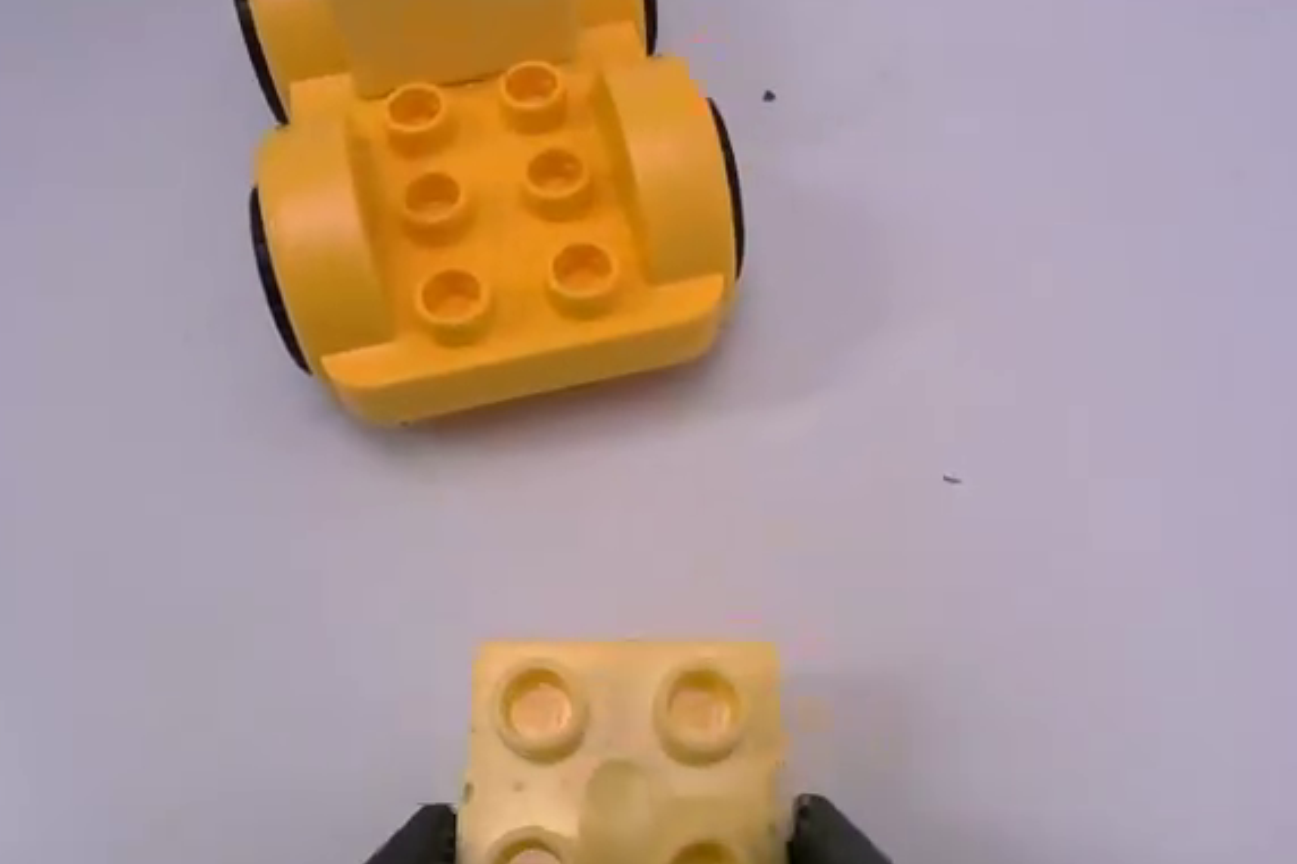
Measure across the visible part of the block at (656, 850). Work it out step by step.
True size ≈ 3.1 cm
Opposite edges: (459, 850), (783, 850)
Size in the image = 783 - 459 = 324 px
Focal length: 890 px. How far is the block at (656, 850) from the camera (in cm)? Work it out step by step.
Distance from the camera = focal length · true size / size in the image = 890 · 3.1 / 324 = 8.5 cm
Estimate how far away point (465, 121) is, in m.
0.12
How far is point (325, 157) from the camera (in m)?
0.11
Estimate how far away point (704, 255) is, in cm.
11.1
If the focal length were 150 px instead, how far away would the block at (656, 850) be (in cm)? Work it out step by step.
Distance from the camera = focal length · true size / size in the image = 150 · 3.1 / 324 = 1.4 cm
